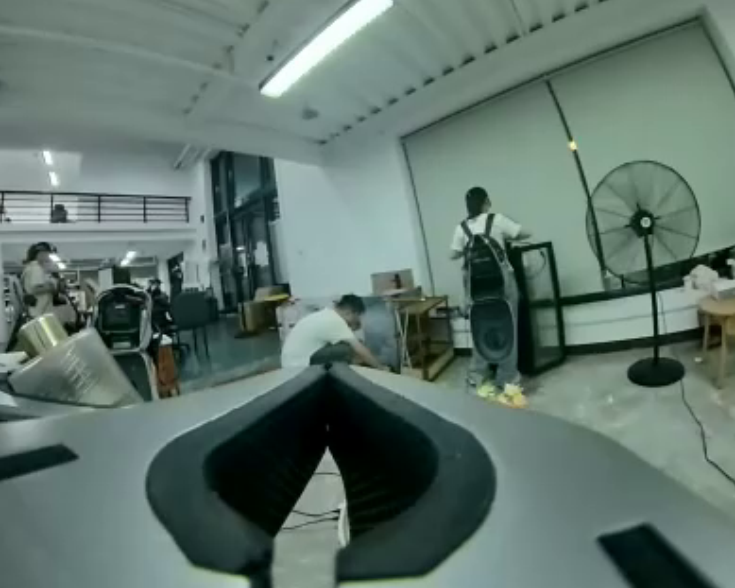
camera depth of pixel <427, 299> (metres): 2.75
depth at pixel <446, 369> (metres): 2.66
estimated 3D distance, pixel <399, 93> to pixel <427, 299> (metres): 2.16
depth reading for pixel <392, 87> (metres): 2.42
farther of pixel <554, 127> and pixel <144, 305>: pixel <554, 127>
